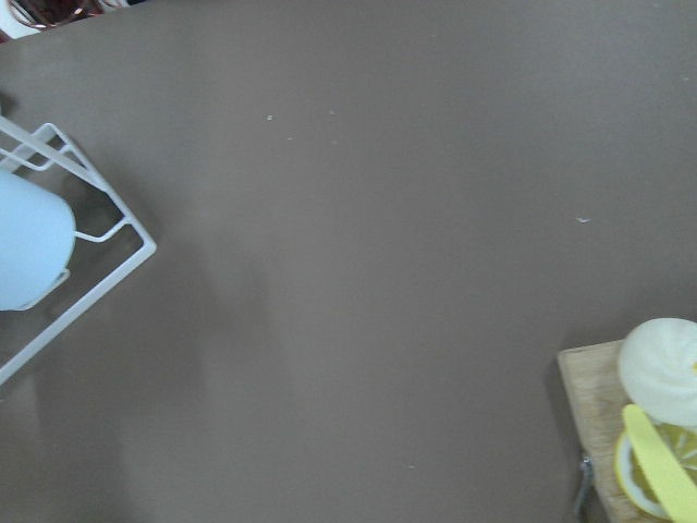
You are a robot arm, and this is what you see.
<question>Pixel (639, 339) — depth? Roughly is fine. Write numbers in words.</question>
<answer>Twenty-eight centimetres</answer>
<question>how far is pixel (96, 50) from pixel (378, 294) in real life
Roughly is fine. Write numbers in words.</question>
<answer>Thirty centimetres</answer>
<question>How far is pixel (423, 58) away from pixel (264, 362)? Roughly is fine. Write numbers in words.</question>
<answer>Twenty-five centimetres</answer>
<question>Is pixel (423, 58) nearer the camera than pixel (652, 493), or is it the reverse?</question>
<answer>Pixel (652, 493)</answer>
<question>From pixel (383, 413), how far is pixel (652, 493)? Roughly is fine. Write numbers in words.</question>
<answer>Sixteen centimetres</answer>
